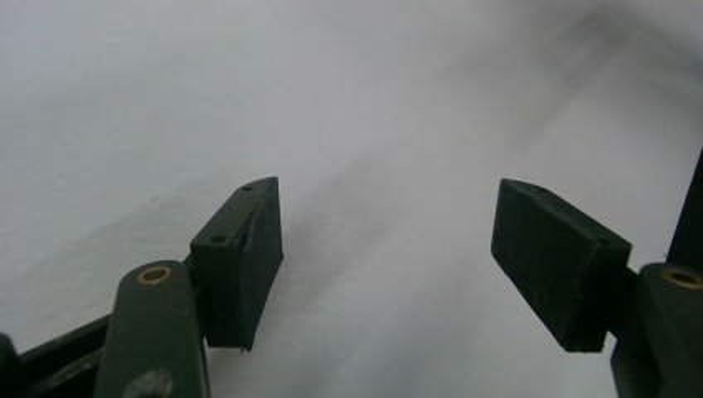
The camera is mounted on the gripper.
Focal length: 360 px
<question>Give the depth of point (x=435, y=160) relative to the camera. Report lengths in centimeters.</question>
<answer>17.1 centimeters</answer>
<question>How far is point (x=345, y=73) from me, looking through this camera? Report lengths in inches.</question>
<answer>6.8 inches</answer>
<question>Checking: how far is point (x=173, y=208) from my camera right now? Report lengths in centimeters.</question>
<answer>12.3 centimeters</answer>
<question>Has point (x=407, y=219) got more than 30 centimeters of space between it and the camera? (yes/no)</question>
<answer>no</answer>
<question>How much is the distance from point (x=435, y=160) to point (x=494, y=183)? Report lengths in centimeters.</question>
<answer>3.4 centimeters</answer>
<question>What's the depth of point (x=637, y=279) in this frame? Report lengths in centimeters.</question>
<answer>6.6 centimeters</answer>
